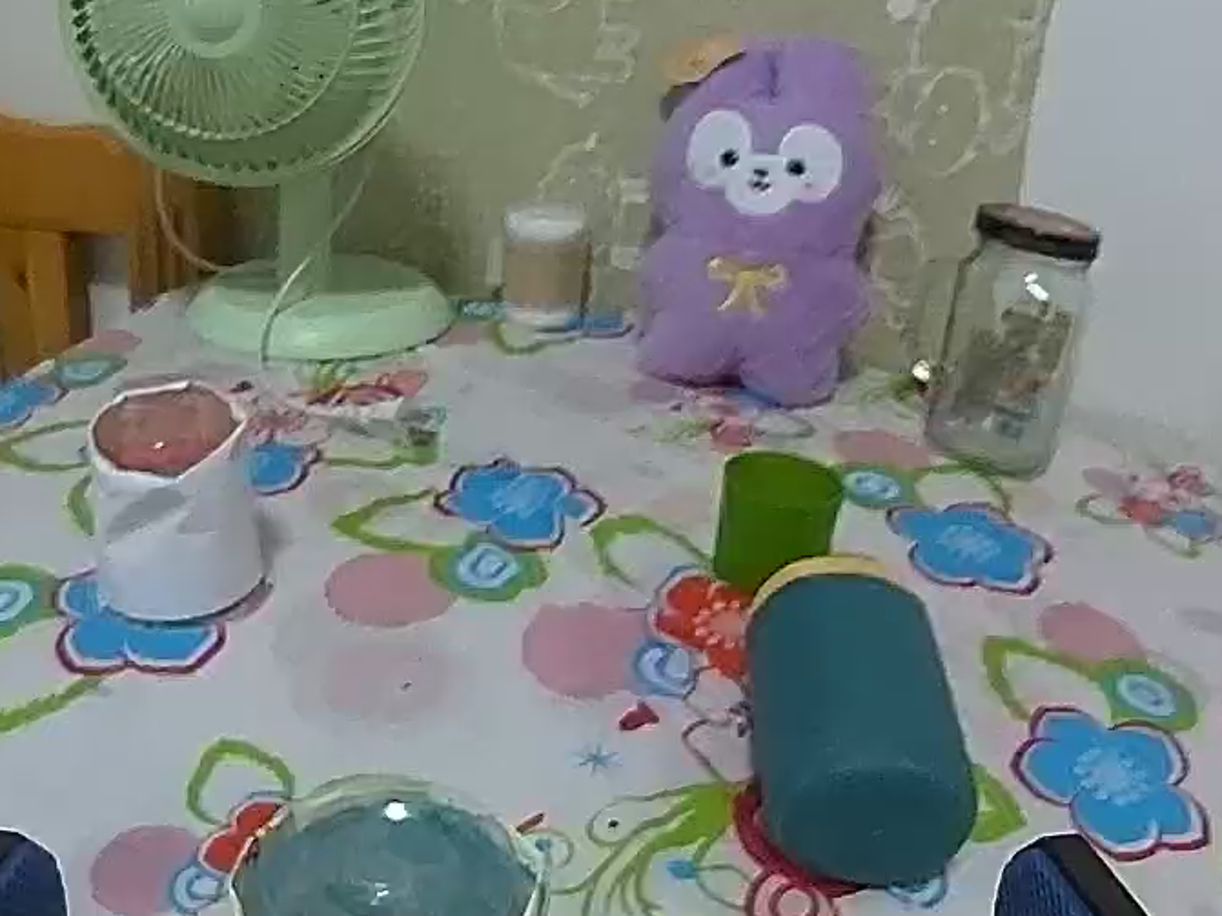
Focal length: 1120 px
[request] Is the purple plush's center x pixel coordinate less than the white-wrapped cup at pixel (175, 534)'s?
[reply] No
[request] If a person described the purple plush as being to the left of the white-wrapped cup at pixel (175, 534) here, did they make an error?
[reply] Yes
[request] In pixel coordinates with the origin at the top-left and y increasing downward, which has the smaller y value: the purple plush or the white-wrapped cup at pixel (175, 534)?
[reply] The purple plush
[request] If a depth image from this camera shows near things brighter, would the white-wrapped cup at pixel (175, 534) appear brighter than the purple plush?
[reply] Yes
